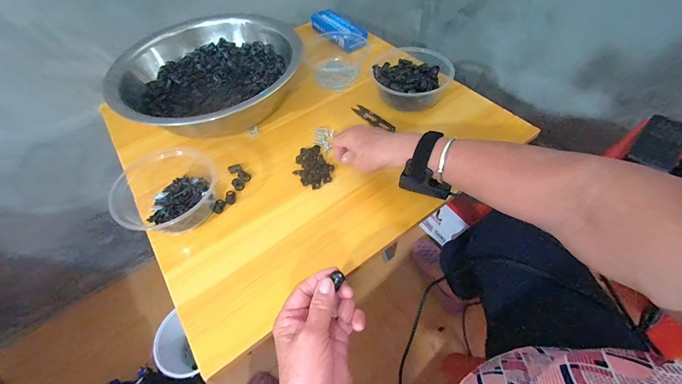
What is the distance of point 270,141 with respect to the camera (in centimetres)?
51.5

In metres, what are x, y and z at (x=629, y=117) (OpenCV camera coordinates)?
(0.679, -0.175, 0.699)

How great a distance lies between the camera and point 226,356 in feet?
1.082

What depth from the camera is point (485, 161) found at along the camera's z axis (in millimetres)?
312

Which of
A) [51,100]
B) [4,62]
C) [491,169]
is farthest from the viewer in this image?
[51,100]

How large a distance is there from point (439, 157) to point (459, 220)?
48.8 cm

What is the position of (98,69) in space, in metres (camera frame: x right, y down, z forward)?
(-0.435, -0.220, 0.533)

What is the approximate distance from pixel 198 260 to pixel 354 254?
20.0 centimetres

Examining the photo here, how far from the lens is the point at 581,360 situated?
22.4 cm

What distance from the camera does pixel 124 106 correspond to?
0.457 m

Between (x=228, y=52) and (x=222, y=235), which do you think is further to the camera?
(x=228, y=52)

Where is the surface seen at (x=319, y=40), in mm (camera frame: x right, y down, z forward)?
(-47, -331, 650)

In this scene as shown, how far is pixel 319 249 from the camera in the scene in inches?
15.51

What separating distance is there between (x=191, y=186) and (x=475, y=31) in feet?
2.748

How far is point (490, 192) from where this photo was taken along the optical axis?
1.054ft

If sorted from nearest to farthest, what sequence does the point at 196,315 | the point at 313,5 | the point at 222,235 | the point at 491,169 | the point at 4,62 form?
1. the point at 491,169
2. the point at 196,315
3. the point at 222,235
4. the point at 4,62
5. the point at 313,5

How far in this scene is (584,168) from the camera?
265mm

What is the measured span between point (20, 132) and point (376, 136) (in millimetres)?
650

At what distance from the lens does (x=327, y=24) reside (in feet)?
2.274

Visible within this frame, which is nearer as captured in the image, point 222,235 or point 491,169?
point 491,169

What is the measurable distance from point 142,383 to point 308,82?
0.779 m

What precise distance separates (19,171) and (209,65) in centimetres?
42.6

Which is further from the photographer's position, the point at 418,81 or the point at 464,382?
the point at 418,81
